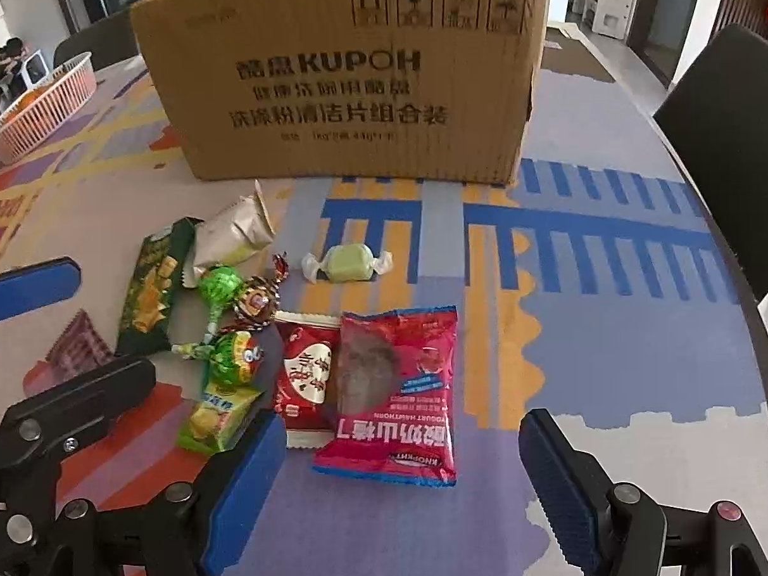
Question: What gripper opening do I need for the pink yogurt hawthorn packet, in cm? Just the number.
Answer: 4.7

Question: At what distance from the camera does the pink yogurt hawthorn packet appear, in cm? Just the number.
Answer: 16.7

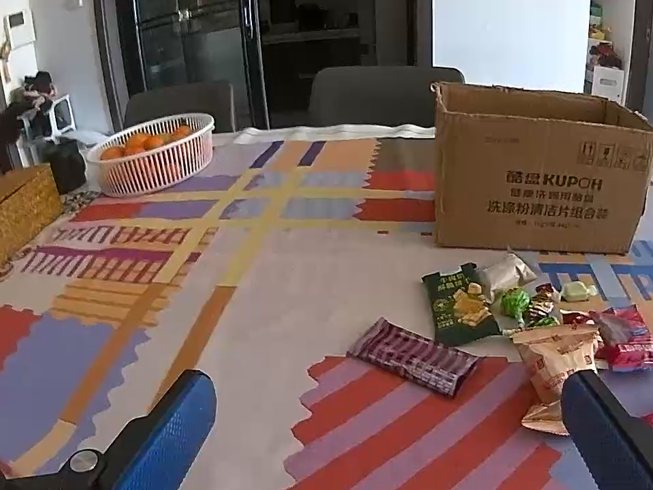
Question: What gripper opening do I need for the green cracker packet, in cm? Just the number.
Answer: 4.5

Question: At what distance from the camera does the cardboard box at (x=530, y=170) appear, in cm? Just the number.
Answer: 39.1

